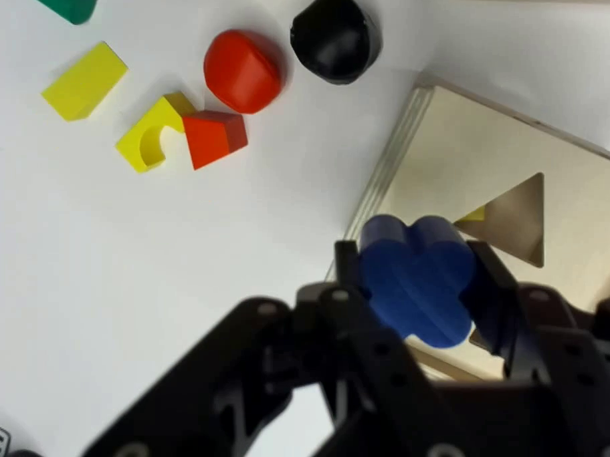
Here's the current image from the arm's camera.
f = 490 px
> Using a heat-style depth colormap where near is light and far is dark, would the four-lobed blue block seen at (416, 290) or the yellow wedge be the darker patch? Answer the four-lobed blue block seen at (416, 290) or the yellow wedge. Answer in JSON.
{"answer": "the yellow wedge"}
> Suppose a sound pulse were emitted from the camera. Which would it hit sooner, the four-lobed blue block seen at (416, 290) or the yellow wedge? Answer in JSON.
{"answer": "the four-lobed blue block"}
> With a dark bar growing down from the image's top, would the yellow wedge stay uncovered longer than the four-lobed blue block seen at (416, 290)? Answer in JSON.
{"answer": "no"}
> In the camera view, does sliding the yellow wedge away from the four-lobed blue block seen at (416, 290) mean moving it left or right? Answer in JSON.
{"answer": "left"}
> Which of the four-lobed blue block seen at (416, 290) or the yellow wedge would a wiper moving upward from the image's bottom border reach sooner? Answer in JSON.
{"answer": "the four-lobed blue block"}
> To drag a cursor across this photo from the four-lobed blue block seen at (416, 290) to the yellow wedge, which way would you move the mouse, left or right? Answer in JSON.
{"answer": "left"}
